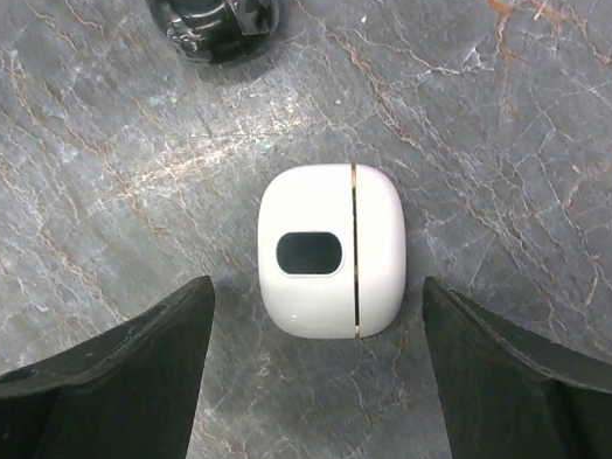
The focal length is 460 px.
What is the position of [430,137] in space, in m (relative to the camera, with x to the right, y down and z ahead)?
(0.042, -0.031, 0.151)

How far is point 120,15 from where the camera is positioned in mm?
161

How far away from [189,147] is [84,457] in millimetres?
108

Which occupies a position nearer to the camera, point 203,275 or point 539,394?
point 539,394

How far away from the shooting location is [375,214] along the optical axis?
132 mm

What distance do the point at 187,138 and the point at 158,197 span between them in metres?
0.023

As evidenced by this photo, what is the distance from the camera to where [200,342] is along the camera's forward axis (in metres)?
0.137

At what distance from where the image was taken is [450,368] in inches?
4.72

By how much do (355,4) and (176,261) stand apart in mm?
107

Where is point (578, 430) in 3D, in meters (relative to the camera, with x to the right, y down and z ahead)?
(0.037, 0.027, 0.060)

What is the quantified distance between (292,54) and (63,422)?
0.128m

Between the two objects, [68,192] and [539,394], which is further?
[68,192]

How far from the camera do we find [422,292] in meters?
0.151

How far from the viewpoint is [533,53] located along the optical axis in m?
0.148

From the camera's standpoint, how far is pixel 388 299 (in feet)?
0.424

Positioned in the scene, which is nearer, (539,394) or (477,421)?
(539,394)

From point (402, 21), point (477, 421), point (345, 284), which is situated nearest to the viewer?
point (477, 421)

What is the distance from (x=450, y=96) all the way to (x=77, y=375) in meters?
0.133

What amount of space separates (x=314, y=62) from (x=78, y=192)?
9.4 cm

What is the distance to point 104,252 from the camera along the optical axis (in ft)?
0.530

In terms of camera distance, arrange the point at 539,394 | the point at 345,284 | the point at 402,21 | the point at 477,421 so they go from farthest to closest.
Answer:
the point at 402,21 → the point at 345,284 → the point at 477,421 → the point at 539,394

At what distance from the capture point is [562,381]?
0.221 ft

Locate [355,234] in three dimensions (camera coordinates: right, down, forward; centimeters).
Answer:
(1.4, 0.1, 13.2)
